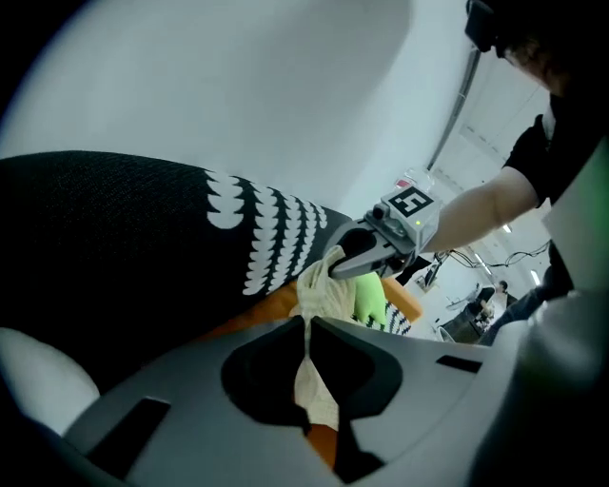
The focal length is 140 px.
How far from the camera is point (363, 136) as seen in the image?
0.323 meters

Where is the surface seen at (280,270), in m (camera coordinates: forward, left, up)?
(0.289, 0.050, -0.053)

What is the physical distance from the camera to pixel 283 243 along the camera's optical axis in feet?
0.850

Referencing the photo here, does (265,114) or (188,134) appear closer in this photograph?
(188,134)

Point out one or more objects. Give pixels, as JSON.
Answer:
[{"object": "white wall", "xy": [284, 96]}]

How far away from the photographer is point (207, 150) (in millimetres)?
136

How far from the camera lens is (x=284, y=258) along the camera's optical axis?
11.03 inches

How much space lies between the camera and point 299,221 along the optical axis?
0.915 feet

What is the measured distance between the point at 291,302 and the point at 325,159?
1.067 feet

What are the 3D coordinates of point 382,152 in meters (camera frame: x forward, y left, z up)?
(0.472, -0.305, 0.365)

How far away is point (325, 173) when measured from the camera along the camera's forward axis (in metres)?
0.341

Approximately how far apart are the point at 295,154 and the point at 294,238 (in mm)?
159

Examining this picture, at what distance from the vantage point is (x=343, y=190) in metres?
0.485

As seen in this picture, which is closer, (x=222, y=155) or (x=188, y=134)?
(x=188, y=134)

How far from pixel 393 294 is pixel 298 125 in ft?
2.822

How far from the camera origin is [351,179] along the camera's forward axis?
1.510ft

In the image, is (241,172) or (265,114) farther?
(241,172)

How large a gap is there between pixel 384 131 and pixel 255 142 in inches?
17.90
